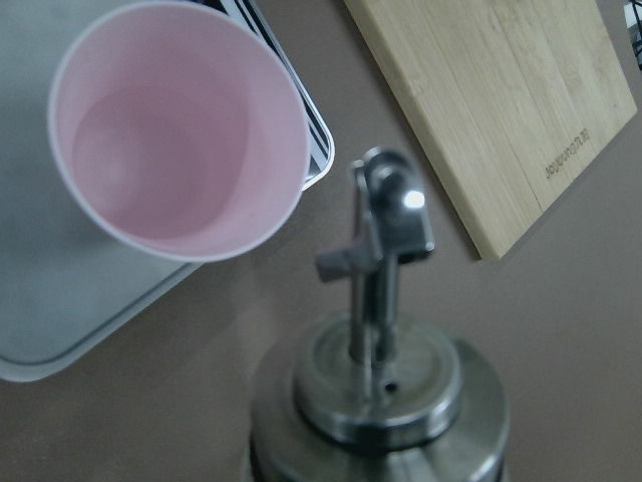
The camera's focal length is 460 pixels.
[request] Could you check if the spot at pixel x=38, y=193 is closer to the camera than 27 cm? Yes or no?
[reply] Yes
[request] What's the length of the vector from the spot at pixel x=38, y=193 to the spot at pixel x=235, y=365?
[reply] 13.7 cm
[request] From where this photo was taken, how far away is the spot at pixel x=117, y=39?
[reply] 13.7 cm
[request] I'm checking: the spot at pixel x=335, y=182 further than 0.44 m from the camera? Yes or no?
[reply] No
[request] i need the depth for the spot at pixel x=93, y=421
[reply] 23.3 cm
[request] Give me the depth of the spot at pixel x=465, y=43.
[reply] 33.3 cm
